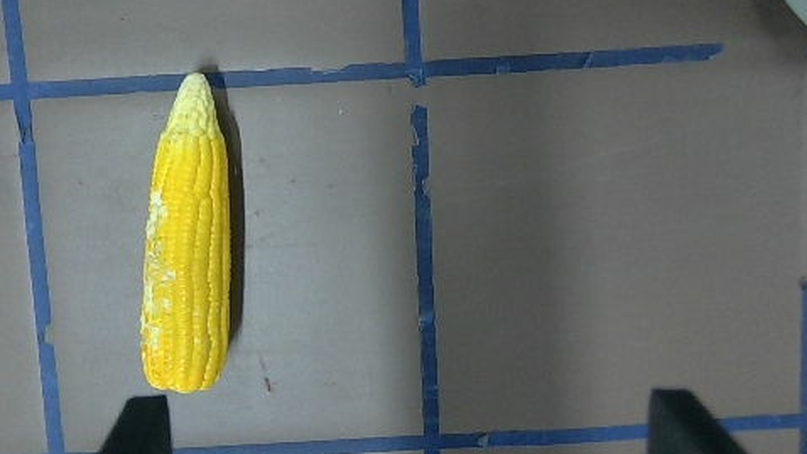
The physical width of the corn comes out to 2in.
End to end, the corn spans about 7in.
